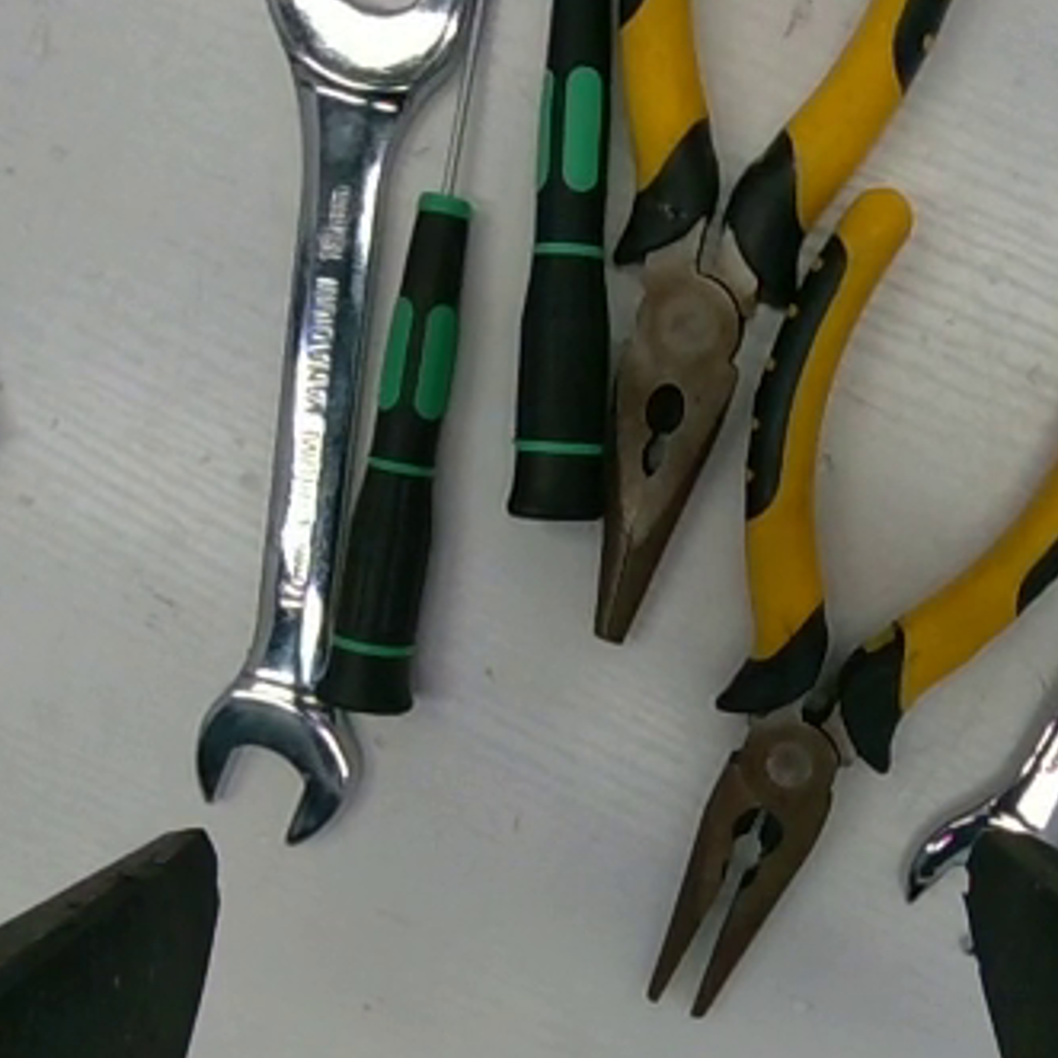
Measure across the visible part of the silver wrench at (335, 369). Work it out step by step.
Actual span ≈ 16.4 cm
Edges: (293, 842), (369, 5)
Apparent span = √((369 - 293)² + (842 - 5)²) = 840 px
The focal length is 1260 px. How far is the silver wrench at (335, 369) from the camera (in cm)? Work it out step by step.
Depth = focal length × actual span / apparent span = 1260 × 16.4 / 840 = 24.6 cm
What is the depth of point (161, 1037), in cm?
13.2
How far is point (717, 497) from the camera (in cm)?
24.1
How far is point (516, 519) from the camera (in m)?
0.25
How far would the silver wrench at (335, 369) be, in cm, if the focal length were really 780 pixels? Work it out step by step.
Depth = focal length × actual span / apparent span = 780 × 16.4 / 840 = 15.2 cm
